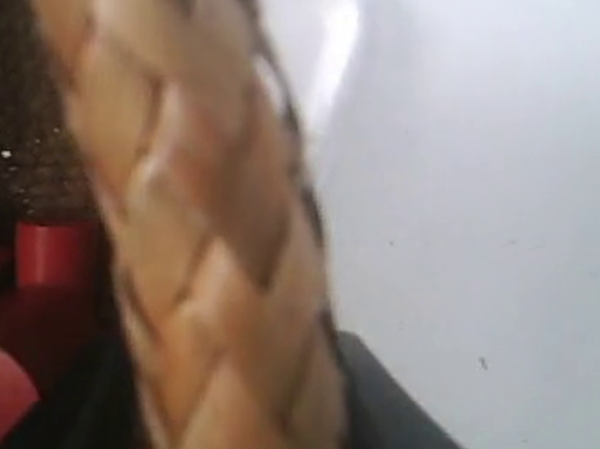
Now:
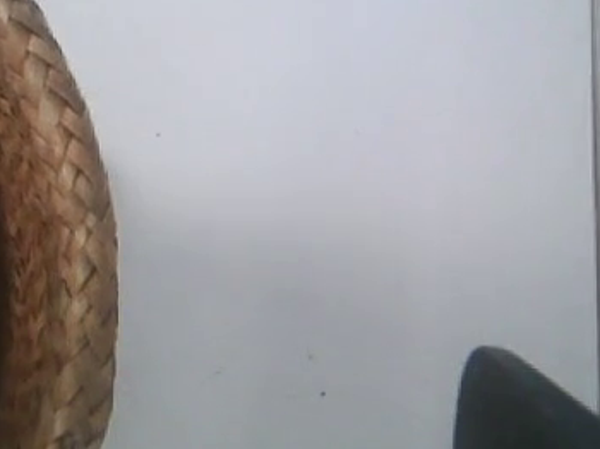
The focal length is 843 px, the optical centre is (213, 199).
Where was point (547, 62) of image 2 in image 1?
out of view
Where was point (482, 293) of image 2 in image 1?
out of view
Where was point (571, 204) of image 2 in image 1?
out of view
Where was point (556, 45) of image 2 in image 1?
out of view
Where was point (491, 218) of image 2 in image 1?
out of view
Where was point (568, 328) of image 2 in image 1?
out of view
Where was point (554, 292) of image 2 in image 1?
out of view
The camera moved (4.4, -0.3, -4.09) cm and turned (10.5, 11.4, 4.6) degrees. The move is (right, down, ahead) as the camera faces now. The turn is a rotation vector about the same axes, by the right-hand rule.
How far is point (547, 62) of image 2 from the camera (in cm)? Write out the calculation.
Match in image 1: out of view, so can't triangulate
Depth by eye: about 54.2 cm
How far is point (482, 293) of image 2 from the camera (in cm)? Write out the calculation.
Match in image 1: out of view, so can't triangulate
Depth by eye: about 47.7 cm
